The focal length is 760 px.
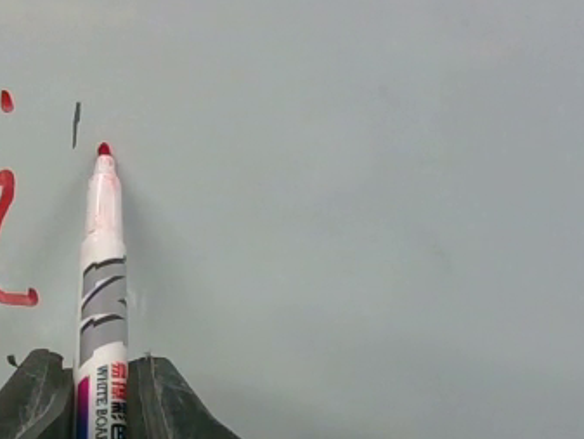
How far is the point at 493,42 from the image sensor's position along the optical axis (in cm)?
18.9

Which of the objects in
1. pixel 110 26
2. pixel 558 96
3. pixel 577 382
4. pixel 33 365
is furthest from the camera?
pixel 577 382

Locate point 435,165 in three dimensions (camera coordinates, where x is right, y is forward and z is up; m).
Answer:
(0.033, 0.195, 0.013)

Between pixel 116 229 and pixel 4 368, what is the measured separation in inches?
2.68

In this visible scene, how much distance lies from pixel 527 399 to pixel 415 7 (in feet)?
0.36

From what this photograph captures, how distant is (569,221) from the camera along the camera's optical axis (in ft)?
0.68

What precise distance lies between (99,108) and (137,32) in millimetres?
20

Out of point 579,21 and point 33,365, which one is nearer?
point 33,365

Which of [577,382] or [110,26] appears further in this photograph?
[577,382]

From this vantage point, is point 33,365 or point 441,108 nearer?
point 33,365

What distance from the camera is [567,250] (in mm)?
208

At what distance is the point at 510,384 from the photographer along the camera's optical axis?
21.7 cm

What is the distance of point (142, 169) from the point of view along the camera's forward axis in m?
0.18

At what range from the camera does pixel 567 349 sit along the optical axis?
0.22m

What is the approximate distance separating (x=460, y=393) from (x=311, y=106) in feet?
0.29

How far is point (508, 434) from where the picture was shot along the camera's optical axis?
222 mm

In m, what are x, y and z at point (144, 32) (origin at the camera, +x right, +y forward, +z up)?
(-0.034, 0.174, 0.043)

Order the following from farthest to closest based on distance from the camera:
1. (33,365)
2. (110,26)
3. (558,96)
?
(558,96), (110,26), (33,365)

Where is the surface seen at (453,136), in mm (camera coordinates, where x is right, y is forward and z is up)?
(36, 194, 19)

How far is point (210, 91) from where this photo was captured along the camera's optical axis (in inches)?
7.09

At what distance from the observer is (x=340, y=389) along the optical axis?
0.21m

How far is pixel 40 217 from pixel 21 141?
0.02 meters

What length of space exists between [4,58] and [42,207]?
0.122 ft
